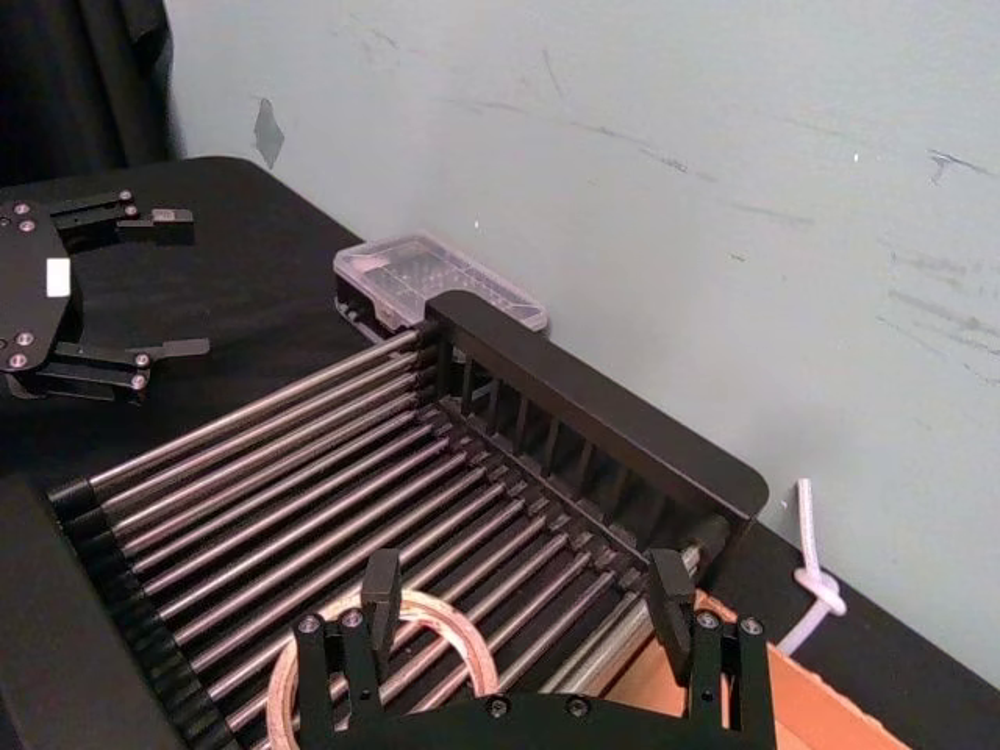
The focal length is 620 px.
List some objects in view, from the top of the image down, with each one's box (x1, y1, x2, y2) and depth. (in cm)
clear plastic case: [334, 234, 548, 331], 46.2 cm
black roller conveyor: [45, 292, 767, 750], 36.2 cm
white plastic tie: [778, 478, 847, 655], 33.3 cm
copper ring: [266, 589, 498, 750], 28.3 cm
orange box: [605, 594, 906, 750], 26.6 cm

